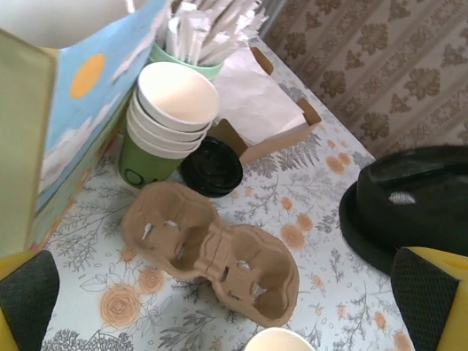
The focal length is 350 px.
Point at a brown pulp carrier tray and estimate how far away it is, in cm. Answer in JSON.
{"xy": [172, 224], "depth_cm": 42.9}
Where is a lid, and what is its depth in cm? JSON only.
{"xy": [211, 171], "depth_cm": 48.8}
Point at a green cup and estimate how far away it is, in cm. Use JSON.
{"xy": [158, 54], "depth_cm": 39.0}
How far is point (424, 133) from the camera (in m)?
0.724
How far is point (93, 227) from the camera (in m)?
0.388
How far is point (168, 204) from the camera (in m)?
0.419
